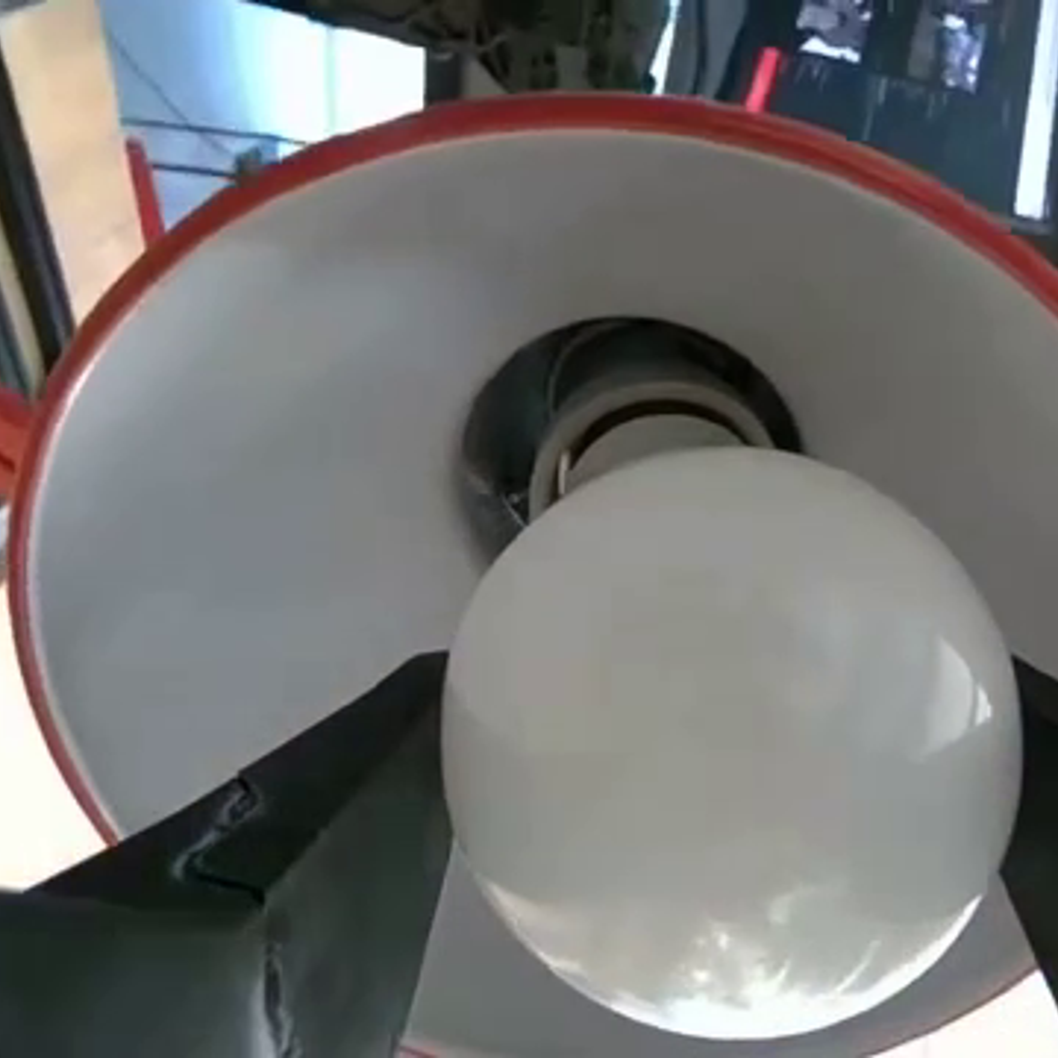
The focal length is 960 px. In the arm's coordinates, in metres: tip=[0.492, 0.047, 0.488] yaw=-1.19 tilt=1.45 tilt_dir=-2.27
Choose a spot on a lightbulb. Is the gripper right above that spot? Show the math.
Lightbulb: pixel (733, 745)
Spot straight below the gripper: left of the image
Offset right in the image: about -0.003 m
Offset up in the image: about 0.027 m
Image right, in the arm's axes = (cos(yaw), sin(yaw)) = (cos(-1.19), sin(-1.19)) = (0.372, -0.928)
Image up, in the arm's axes = (-sin(yaw), cos(yaw)) = (0.928, 0.372)
Move = offset right * image right + offset up * image up = -0.003 * (0.372, -0.928) + 0.027 * (0.928, 0.372) = (0.024, 0.013) m
Target = tip + move = (0.492, 0.047) + (0.024, 0.013) = (0.516, 0.060) m
Distance to move = sqrt(0.024^2 + 0.013^2) = 0.027 m
Lined up (within 0.02 m)? 0.027 >= 0.02, so no
